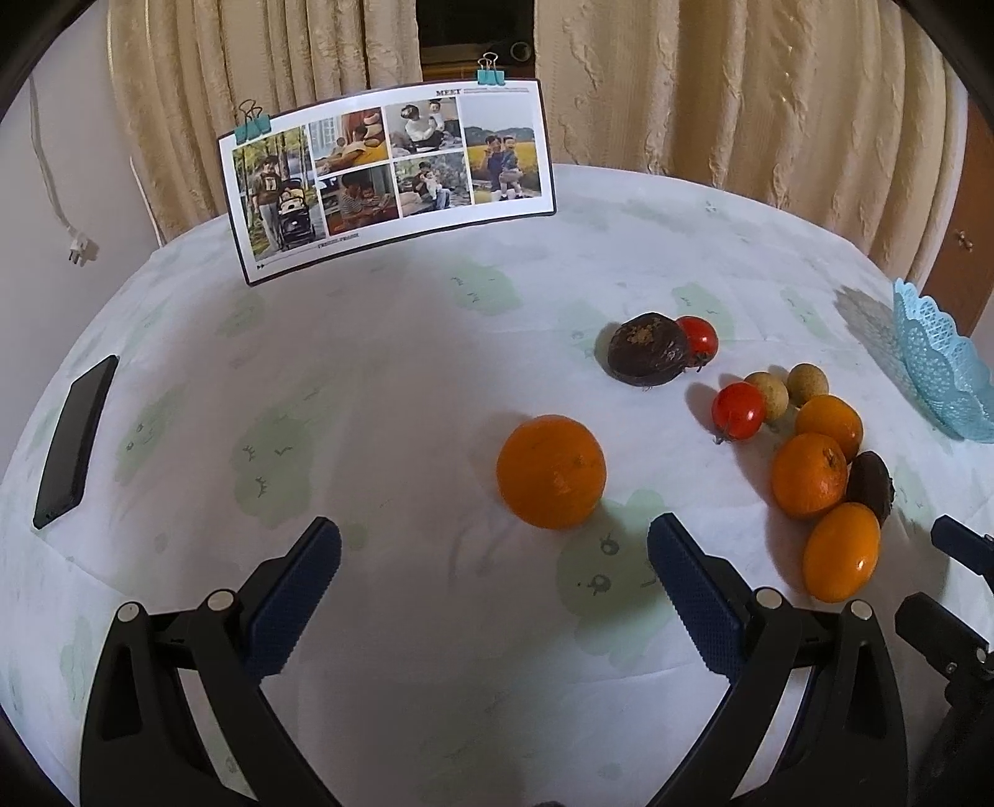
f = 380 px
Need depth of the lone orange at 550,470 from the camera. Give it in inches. That's 4.7 inches.
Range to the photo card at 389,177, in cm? It's 27.5 centimetres away.
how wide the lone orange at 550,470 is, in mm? My estimate is 39 millimetres.
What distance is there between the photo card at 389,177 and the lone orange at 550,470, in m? Around 0.288 metres.
